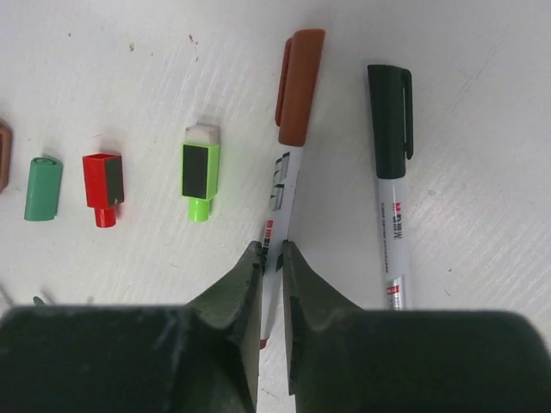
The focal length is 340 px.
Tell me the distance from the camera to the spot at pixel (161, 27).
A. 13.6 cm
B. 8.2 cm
A. 13.6 cm
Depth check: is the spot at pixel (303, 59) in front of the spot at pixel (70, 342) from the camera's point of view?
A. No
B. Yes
A. No
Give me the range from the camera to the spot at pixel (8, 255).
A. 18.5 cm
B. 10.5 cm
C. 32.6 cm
A. 18.5 cm
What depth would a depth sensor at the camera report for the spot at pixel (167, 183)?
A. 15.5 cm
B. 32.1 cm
A. 15.5 cm
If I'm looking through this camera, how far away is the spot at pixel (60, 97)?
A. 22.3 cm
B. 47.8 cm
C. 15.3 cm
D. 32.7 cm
C. 15.3 cm
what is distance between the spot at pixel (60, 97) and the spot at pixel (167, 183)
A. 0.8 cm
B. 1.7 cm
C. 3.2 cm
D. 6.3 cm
D. 6.3 cm
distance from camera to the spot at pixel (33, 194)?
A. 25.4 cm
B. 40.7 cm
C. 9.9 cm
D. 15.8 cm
D. 15.8 cm
